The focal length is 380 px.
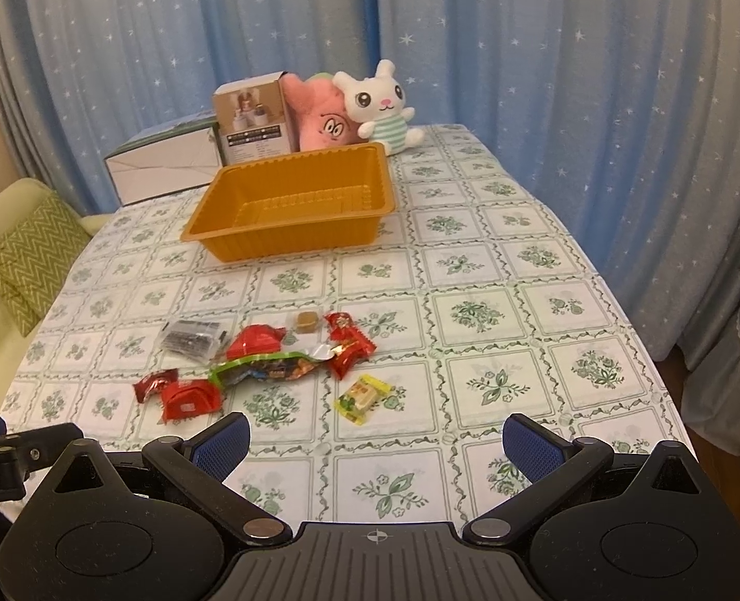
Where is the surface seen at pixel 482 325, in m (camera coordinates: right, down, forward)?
(0.110, 0.024, 0.371)

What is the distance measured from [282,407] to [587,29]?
3.122 feet

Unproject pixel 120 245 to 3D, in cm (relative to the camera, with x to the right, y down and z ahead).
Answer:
(-44.4, -10.4, 58.4)

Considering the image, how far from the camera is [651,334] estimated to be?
3.547 ft

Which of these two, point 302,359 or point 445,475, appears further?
point 302,359

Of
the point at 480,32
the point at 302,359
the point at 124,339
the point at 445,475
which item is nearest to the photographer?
the point at 445,475

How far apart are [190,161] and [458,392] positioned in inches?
26.27

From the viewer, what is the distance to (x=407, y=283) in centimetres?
43.1

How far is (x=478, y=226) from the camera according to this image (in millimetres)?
503

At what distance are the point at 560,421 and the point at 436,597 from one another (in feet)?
0.951

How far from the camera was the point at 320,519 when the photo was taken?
0.248 metres

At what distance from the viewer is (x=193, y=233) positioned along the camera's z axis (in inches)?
18.09

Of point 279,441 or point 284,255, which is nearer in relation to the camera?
point 279,441

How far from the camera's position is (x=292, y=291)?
44.0 centimetres

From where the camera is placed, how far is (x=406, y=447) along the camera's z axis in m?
0.286

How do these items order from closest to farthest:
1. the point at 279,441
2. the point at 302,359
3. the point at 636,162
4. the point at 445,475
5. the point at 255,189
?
1. the point at 445,475
2. the point at 279,441
3. the point at 302,359
4. the point at 255,189
5. the point at 636,162

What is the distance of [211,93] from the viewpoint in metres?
0.919

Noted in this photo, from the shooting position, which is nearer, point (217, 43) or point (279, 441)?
point (279, 441)

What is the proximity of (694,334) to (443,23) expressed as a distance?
4.108ft

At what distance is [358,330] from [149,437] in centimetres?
23.0

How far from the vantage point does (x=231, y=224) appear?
0.565 m

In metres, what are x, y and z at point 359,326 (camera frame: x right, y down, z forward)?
(-0.010, 0.026, 0.389)

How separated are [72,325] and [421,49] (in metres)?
0.852
